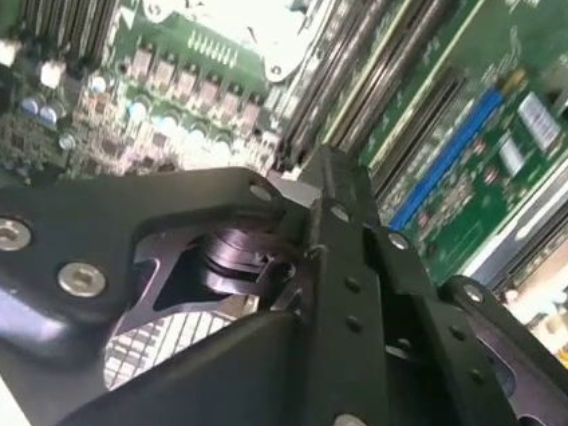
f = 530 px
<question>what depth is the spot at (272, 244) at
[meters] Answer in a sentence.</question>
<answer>The spot at (272, 244) appears at a camera distance of 0.12m.</answer>
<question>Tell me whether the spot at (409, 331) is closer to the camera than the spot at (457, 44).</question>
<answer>yep</answer>
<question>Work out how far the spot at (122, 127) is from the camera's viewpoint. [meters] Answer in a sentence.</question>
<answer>The spot at (122, 127) has a depth from the camera of 0.26m.</answer>
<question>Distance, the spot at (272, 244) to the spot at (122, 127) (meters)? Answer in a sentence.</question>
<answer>The 3D distance between the spot at (272, 244) and the spot at (122, 127) comes to 0.16m.</answer>
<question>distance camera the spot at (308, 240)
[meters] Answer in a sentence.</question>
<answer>The distance between the camera and the spot at (308, 240) comes out to 0.11m.</answer>
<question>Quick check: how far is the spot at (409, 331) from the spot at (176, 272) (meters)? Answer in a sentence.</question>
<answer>The spot at (409, 331) and the spot at (176, 272) sit about 0.05m from each other.</answer>
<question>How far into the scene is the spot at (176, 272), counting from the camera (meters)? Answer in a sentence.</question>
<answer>The spot at (176, 272) has a depth from the camera of 0.11m.</answer>
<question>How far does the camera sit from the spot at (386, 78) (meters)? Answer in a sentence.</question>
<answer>Measured from the camera, the spot at (386, 78) is 0.22m away.</answer>
